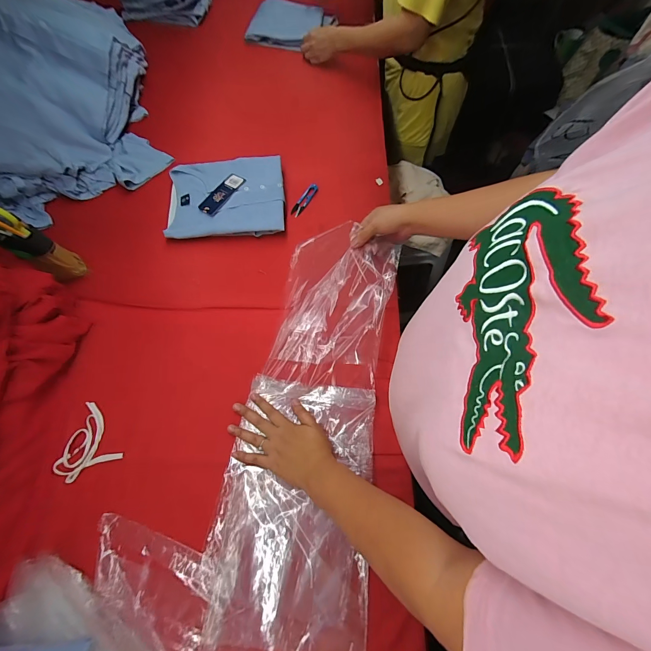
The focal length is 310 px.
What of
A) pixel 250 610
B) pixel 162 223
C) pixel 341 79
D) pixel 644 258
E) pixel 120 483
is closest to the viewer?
pixel 644 258

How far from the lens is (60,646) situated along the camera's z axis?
395 millimetres

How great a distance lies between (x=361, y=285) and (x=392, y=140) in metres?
0.758

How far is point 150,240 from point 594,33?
1.620m

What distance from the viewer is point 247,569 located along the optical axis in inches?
18.44

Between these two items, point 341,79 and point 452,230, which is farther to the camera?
point 341,79

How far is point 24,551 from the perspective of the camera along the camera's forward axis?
0.445 m

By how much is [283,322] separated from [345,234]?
0.743 ft

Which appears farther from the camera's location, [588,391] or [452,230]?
[452,230]

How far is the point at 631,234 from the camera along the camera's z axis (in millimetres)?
166

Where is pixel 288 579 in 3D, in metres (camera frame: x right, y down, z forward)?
(-0.056, 0.381, 0.461)

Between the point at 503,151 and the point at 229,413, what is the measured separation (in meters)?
1.744

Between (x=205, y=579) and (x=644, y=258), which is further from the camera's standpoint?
(x=205, y=579)

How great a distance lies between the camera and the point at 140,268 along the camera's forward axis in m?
0.658

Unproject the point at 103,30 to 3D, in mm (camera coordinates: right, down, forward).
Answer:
(-515, -684, 712)

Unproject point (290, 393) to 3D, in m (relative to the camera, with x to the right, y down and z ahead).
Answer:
(-0.065, 0.126, 0.566)

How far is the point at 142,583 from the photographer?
1.501 ft

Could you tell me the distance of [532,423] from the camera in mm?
176

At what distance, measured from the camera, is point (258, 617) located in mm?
450

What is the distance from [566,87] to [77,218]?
173.5 cm

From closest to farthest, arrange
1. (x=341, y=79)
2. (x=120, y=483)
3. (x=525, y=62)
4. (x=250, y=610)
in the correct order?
(x=250, y=610) < (x=120, y=483) < (x=341, y=79) < (x=525, y=62)

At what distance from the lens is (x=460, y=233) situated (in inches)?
20.42

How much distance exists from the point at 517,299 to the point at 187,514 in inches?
21.88
